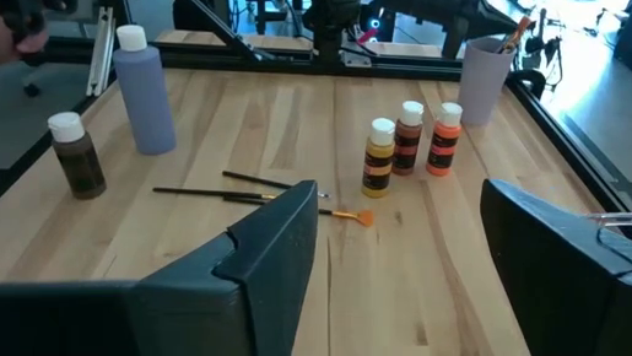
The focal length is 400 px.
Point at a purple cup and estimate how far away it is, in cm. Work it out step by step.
Position in the image: (486, 65)
Edge pixels: (462, 74), (501, 88)
Size in the image = sqrt((501 - 462)**2 + (88 - 74)**2) = 41 px
True size ~ 6.5 cm
Distance from the camera = focal length * true size / size in the image = 400 * 6.5 / 41 = 63.4 cm
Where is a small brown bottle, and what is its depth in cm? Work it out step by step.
Position in the image: (74, 147)
Edge pixels: (60, 113), (93, 197)
Size in the image = sqrt((93 - 60)**2 + (197 - 113)**2) = 90 px
True size ~ 10.1 cm
Distance from the camera = focal length * true size / size in the image = 400 * 10.1 / 90 = 44.9 cm
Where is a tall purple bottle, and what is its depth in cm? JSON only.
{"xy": [136, 57], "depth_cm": 45.5}
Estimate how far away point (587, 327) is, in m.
0.07
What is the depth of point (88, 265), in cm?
37.7
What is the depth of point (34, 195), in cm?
44.3
